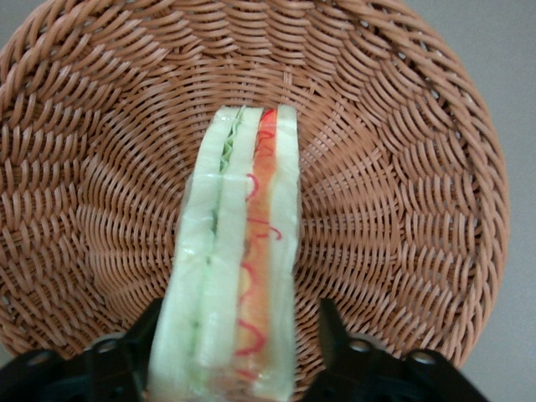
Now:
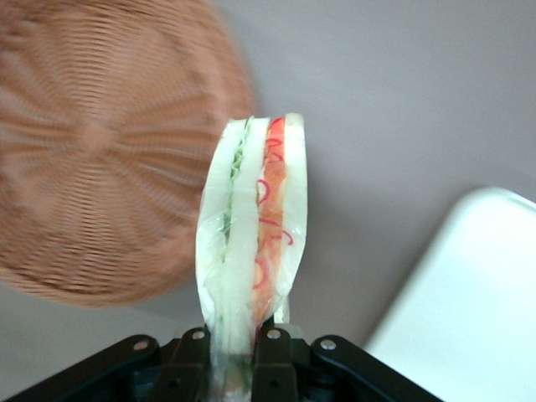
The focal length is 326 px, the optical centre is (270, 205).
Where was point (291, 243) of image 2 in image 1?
moved
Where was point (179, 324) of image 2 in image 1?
out of view
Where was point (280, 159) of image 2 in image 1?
moved
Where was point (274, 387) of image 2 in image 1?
on the gripper
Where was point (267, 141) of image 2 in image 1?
moved
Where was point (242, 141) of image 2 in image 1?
moved
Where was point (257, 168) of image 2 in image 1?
moved
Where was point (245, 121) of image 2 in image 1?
moved
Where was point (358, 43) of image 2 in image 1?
out of view
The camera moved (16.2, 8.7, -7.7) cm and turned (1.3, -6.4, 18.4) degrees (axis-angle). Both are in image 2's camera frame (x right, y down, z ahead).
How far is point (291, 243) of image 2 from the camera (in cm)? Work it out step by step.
Same point in image 1: it moved, so can't triangulate
Depth by eye: about 13.4 cm
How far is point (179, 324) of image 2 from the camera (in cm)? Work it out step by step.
Same point in image 1: out of view, so can't triangulate
Depth by eye: about 33.9 cm
